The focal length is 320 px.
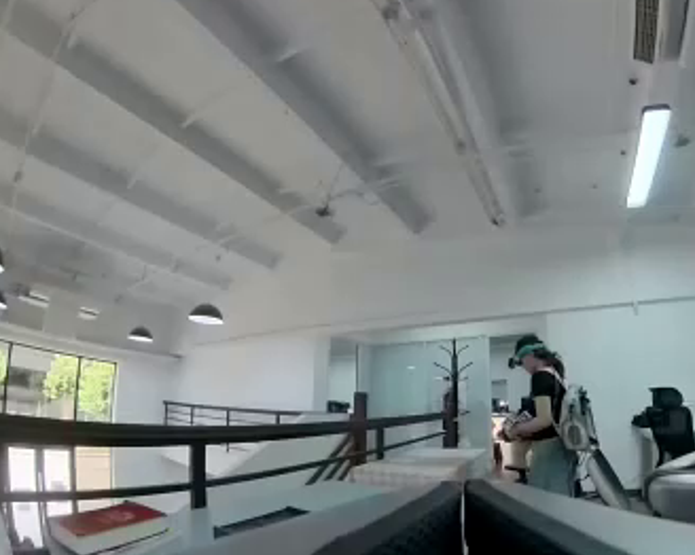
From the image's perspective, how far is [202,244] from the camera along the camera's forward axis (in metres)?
5.42

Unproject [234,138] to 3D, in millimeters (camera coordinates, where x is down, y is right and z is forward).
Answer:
(-1495, -1273, 3577)

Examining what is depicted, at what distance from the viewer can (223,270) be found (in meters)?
6.22

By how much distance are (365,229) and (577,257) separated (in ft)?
10.07

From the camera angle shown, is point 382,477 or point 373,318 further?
point 373,318

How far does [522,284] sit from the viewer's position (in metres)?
3.58

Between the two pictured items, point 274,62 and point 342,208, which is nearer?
point 274,62

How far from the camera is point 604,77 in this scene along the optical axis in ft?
6.17

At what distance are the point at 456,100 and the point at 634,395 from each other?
3.47 m

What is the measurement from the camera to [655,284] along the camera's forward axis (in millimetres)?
2542

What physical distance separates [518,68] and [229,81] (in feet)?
8.08

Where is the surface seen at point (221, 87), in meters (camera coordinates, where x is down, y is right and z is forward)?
(-1.740, -1.242, 2.942)

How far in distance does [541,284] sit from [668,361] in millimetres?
1797

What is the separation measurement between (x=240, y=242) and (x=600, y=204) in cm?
538.0

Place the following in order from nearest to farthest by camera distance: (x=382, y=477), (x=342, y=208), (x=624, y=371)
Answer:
(x=382, y=477) → (x=624, y=371) → (x=342, y=208)

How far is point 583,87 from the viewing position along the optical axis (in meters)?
2.06

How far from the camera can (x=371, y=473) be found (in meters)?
1.65

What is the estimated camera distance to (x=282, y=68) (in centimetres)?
265.4

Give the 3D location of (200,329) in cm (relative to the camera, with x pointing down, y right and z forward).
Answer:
(100.8, -315.3, 695.2)

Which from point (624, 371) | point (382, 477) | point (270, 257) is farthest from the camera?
point (270, 257)

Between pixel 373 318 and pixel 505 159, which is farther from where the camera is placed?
pixel 373 318

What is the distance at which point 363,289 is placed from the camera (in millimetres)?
4993

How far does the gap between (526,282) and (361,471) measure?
3.05 meters
